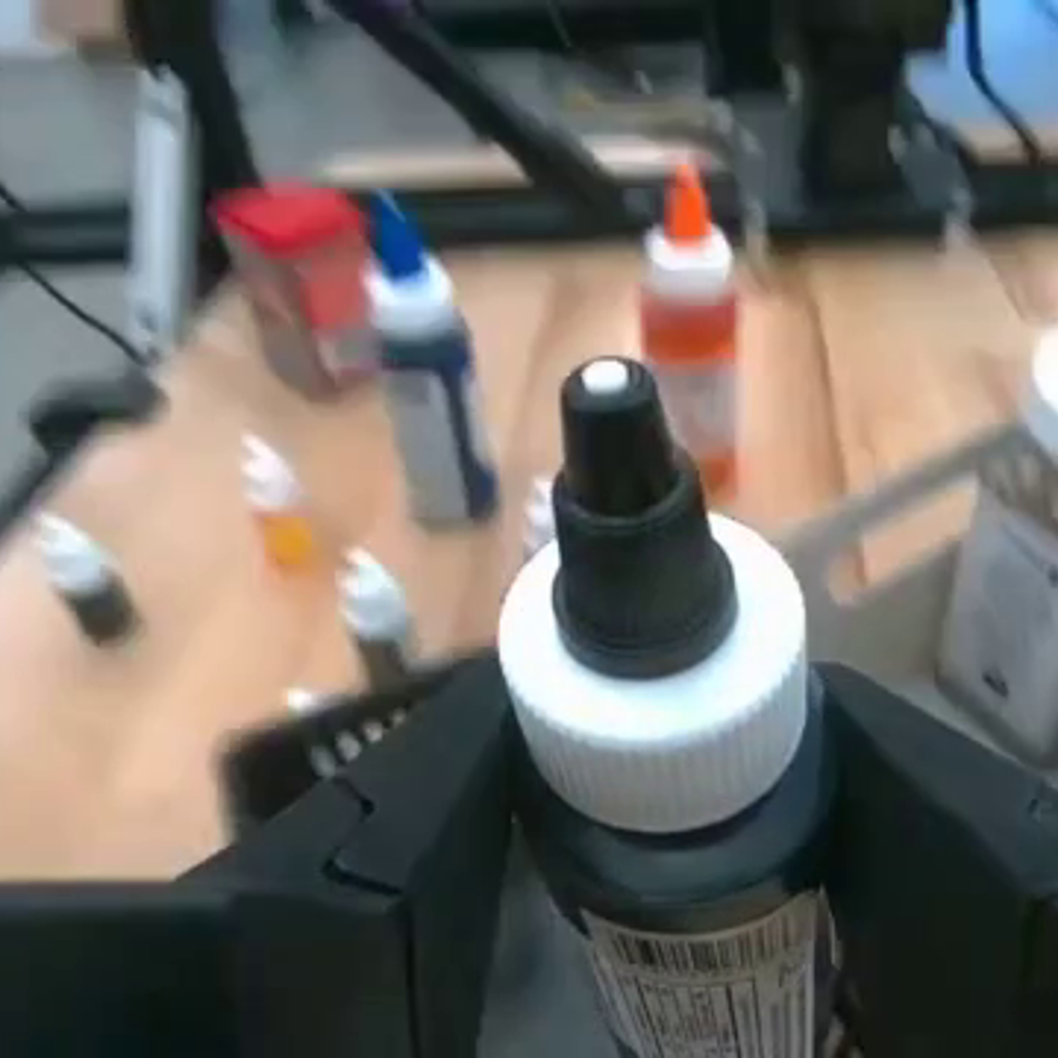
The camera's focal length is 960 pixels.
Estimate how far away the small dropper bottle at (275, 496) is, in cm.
34.8
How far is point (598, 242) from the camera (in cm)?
54.9
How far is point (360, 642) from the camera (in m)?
0.29
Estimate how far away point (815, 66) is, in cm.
48.5
